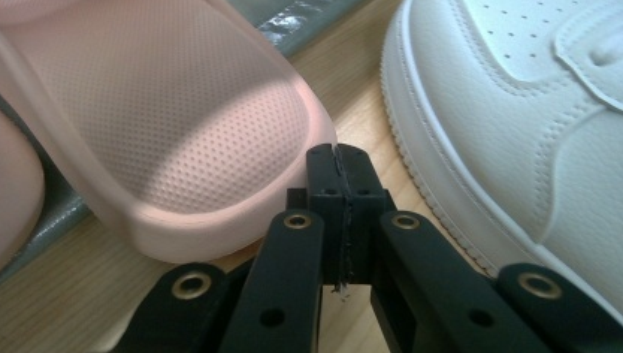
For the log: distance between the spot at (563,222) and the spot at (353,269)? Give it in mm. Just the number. 71
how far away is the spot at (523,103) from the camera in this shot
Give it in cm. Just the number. 10.6
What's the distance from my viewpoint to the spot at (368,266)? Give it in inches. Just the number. 3.2
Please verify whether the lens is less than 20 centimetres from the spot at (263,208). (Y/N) Y
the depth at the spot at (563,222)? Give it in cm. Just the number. 10.0
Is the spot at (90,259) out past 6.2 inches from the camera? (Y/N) N
